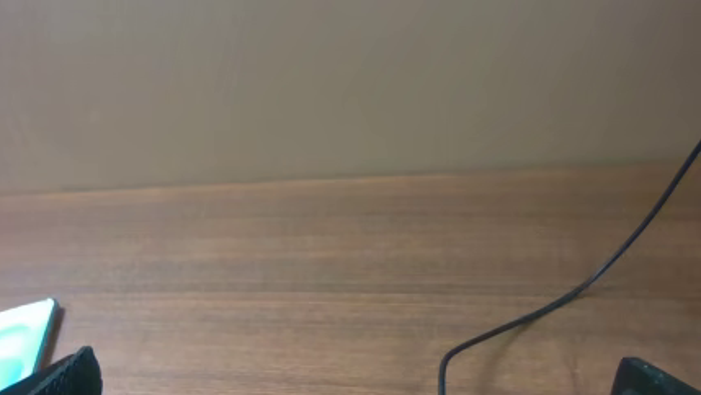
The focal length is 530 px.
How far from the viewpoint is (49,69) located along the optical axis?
643 millimetres

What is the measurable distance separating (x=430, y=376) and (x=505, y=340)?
60 mm

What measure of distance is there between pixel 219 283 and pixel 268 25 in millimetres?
286

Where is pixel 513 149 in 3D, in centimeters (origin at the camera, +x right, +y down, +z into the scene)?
(18.5, -5.5, 59.6)

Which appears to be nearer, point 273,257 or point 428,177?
point 273,257

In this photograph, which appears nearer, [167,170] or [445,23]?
[445,23]

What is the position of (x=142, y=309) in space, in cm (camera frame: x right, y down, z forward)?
(-17.4, 9.4, 44.8)

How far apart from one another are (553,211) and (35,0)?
0.614 metres

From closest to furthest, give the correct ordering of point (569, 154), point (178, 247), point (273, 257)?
point (273, 257) < point (178, 247) < point (569, 154)

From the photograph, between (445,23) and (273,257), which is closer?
(273,257)

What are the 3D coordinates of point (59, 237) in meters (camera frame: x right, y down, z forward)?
(-0.325, 0.045, 0.595)

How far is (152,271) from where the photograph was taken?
0.501 meters

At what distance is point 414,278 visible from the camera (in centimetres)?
43.8

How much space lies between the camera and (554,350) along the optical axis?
1.131 ft

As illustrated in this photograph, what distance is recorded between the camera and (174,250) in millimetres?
532

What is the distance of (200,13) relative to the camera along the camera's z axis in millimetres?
582

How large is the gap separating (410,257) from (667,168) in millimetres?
302

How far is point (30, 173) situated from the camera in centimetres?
72.2

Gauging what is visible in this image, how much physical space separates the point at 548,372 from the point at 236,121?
450 mm

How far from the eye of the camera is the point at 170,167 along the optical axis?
68.1 cm

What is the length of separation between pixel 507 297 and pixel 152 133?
47.6 centimetres

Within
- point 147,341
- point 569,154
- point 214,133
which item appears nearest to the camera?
point 147,341

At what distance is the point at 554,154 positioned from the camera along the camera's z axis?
59.2cm
